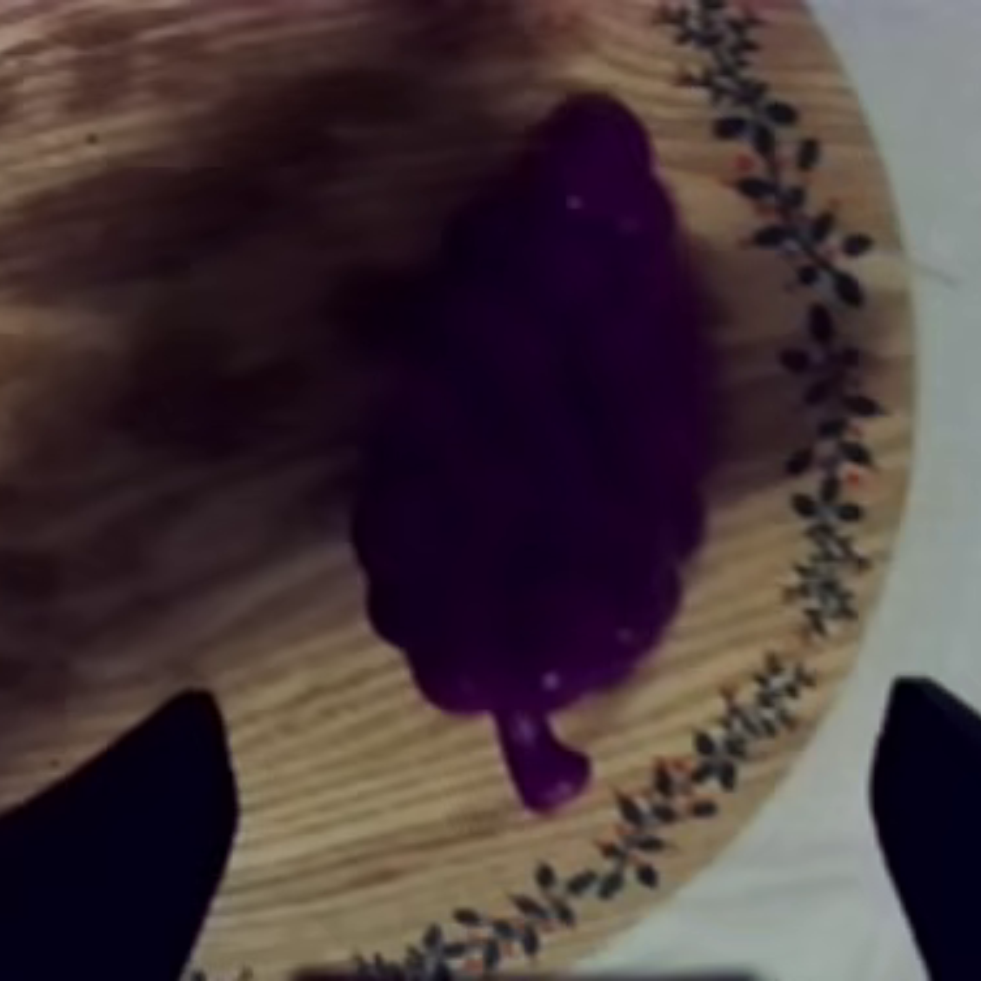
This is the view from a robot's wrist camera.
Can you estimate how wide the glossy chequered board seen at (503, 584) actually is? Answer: no glossy chequered board visible
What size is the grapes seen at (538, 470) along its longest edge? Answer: approx. 106 mm
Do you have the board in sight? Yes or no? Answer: yes
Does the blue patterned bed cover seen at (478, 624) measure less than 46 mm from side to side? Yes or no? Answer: not in the image
